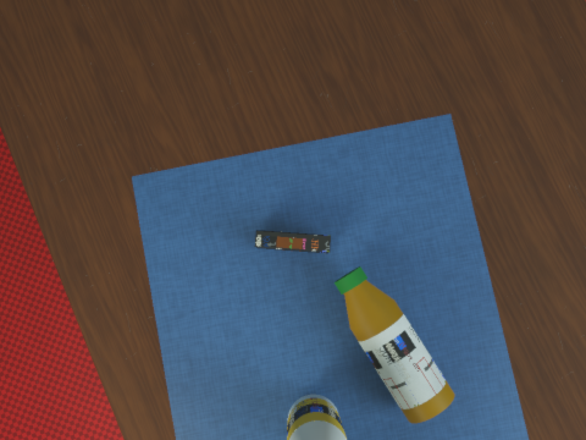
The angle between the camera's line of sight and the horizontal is 84 deg.
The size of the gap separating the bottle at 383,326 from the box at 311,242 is 2.7 cm.
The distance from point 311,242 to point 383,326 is 10.2 cm.
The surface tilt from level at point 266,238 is 0 deg.
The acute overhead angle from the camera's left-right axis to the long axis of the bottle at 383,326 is 58 deg.
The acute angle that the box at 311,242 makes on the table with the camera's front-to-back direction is 85 deg.
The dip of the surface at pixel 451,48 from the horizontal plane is 0 deg.
